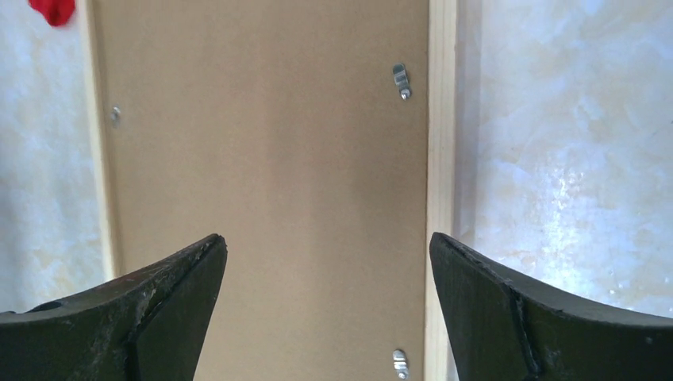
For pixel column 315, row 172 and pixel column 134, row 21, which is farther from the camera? pixel column 134, row 21
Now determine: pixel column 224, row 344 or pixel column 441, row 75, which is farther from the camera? pixel column 224, row 344
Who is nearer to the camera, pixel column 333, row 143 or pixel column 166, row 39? pixel column 333, row 143
